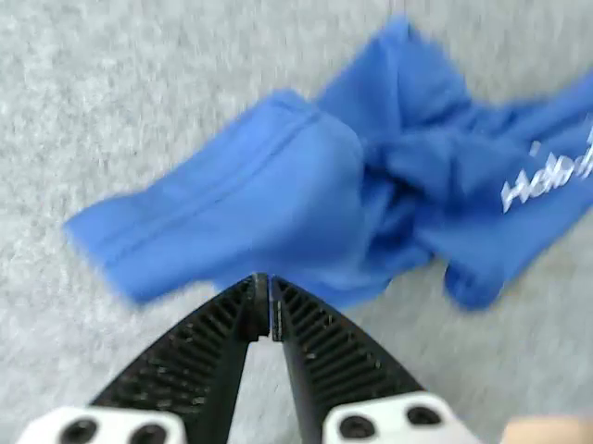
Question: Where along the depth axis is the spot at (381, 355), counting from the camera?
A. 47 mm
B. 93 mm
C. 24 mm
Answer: B.

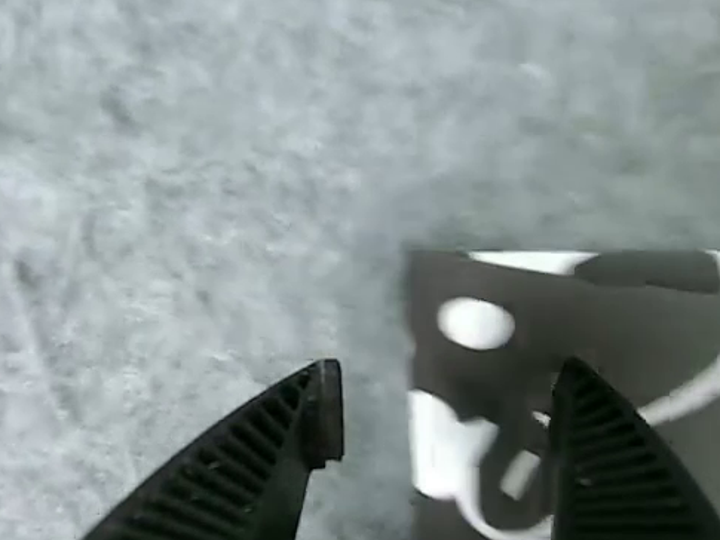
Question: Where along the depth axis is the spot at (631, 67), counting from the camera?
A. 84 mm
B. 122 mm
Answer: B.

